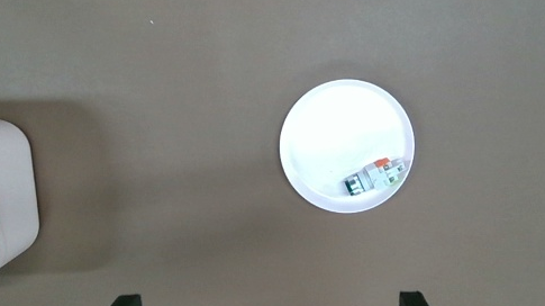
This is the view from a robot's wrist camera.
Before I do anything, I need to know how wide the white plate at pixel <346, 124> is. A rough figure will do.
19 cm
